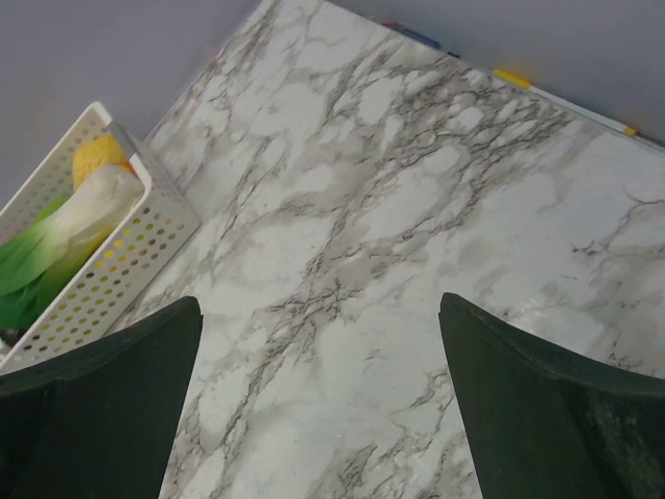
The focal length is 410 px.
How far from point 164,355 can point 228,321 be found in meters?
0.297

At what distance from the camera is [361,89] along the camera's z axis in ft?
1.393

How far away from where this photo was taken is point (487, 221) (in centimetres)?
32.4

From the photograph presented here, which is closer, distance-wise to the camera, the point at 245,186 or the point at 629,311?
the point at 629,311

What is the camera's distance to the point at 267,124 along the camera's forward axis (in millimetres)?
470

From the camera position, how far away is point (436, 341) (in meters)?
0.312

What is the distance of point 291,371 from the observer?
35.8cm

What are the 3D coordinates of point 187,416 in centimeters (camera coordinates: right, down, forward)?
(-14.3, 15.9, 39.1)

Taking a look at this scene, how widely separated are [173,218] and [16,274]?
168 millimetres

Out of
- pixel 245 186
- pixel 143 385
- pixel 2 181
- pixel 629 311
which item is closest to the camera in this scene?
pixel 143 385

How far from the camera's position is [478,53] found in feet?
1.286

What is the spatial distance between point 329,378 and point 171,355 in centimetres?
23.6

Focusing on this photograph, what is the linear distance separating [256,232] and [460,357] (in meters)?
0.329

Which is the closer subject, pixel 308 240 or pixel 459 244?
pixel 459 244

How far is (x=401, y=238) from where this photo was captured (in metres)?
0.352

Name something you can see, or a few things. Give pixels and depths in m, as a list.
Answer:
- basket (115, 270): 0.428 m

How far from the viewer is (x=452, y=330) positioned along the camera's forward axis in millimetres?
133

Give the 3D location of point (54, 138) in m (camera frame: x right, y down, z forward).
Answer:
(-0.357, -0.144, 0.513)
